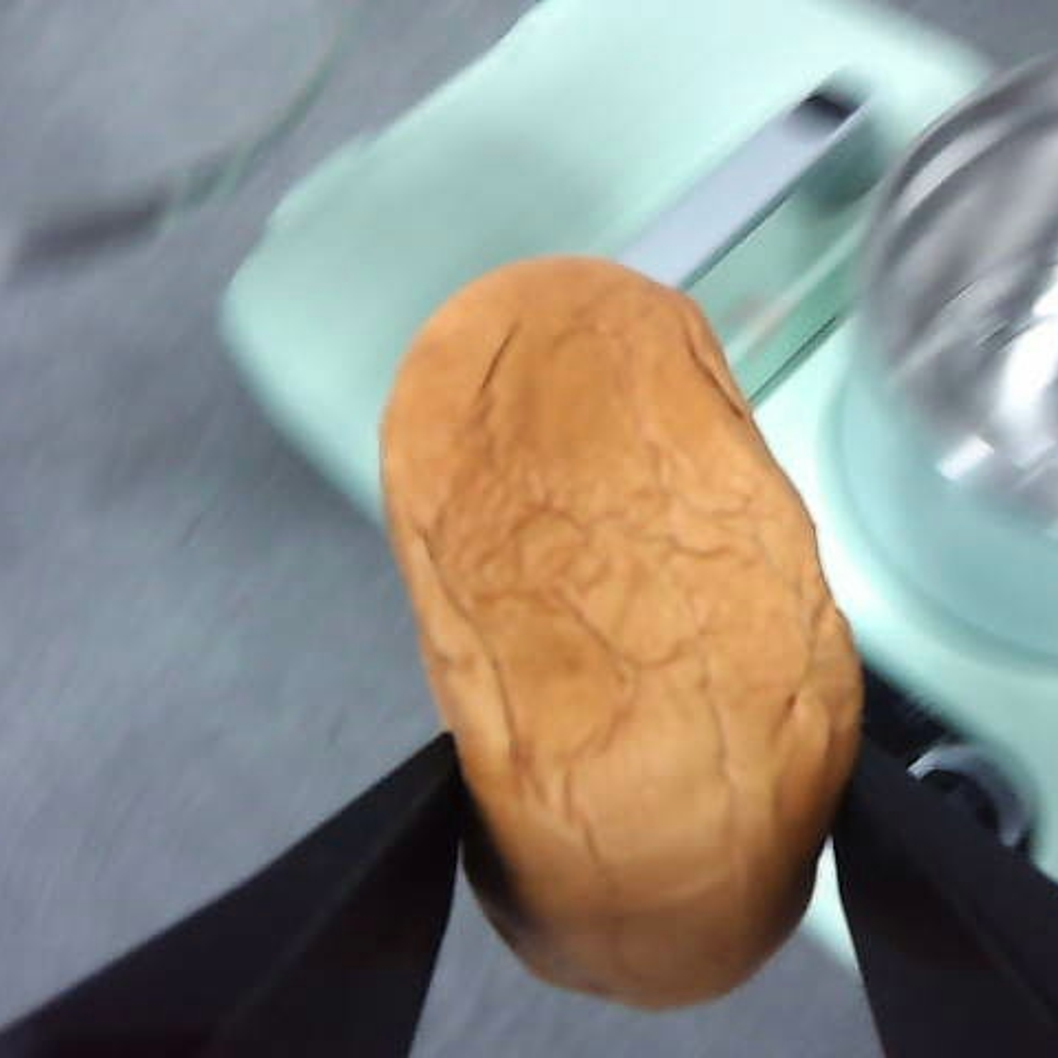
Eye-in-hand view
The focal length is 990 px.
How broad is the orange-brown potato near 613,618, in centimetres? 4.5
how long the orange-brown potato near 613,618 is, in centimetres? 8.7
